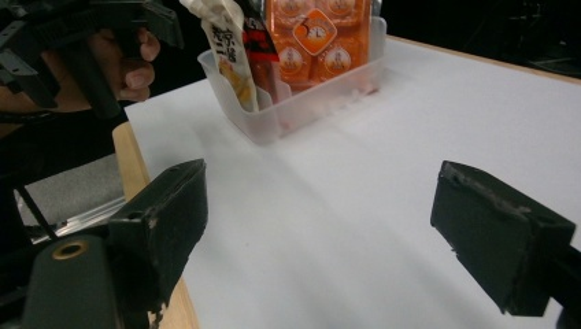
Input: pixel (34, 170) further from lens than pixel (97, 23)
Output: yep
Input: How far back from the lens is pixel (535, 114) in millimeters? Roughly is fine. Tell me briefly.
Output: Estimated at 337 mm.
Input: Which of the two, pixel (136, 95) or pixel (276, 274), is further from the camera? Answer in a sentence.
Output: The farther one is pixel (136, 95).
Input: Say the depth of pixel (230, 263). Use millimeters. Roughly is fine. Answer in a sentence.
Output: The depth is 253 mm.
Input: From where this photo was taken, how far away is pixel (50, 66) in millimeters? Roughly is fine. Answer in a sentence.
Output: I'd say 259 mm.
